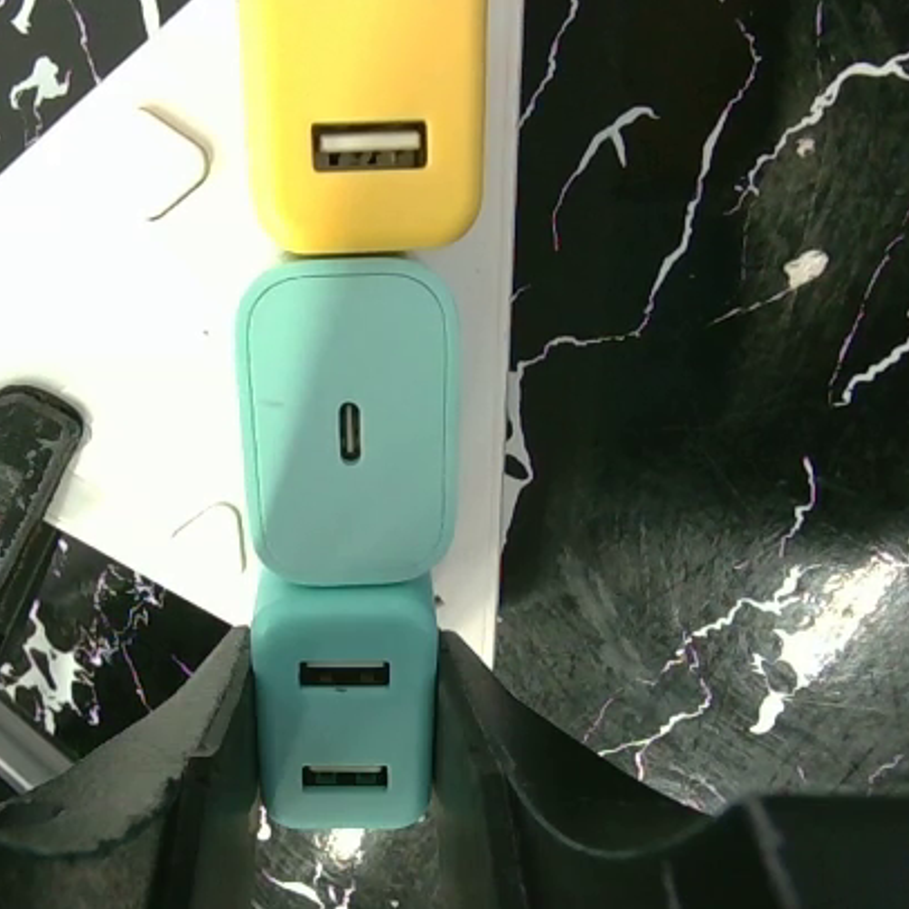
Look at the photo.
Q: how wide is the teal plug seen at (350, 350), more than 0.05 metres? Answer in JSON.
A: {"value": false}
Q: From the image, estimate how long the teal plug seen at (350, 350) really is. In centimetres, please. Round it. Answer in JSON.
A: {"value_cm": 4}
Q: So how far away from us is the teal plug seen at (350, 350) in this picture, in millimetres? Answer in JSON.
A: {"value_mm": 105}
